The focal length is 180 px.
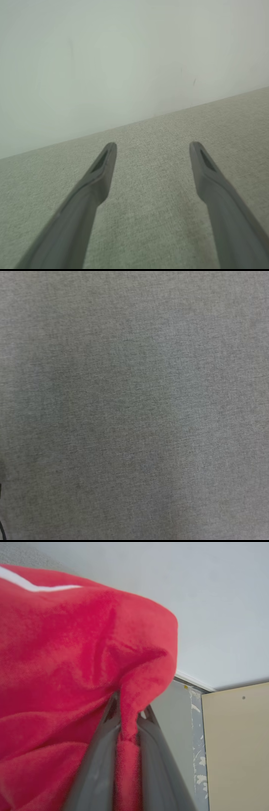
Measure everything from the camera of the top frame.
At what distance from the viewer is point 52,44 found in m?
0.391

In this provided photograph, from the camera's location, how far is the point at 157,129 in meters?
0.260

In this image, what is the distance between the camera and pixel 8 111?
1.416 feet

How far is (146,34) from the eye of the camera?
0.409m

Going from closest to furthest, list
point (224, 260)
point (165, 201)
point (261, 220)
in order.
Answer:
1. point (224, 260)
2. point (261, 220)
3. point (165, 201)

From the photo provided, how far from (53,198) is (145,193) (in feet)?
0.304

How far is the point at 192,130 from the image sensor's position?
0.235 m

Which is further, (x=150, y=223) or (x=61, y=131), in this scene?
(x=61, y=131)

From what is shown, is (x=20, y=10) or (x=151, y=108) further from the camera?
(x=151, y=108)

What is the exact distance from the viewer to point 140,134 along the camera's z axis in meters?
0.259

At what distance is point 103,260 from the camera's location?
118 millimetres

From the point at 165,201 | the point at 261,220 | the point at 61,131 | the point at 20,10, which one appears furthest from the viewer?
the point at 61,131

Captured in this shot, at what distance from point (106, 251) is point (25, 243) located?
2.78 inches

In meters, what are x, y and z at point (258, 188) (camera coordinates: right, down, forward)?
(0.099, 0.043, 0.133)

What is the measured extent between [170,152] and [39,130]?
377mm

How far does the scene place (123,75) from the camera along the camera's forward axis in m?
0.439

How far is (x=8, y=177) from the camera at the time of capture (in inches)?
9.84

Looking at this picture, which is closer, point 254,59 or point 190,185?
point 190,185

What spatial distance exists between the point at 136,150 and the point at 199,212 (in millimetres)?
109

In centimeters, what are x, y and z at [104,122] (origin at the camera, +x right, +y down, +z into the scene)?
(-7.6, -3.1, 48.0)

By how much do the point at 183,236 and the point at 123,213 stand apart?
5.1cm

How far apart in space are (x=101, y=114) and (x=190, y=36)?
0.933ft

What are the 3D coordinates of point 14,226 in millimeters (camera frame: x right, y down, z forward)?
(-106, 82, 163)
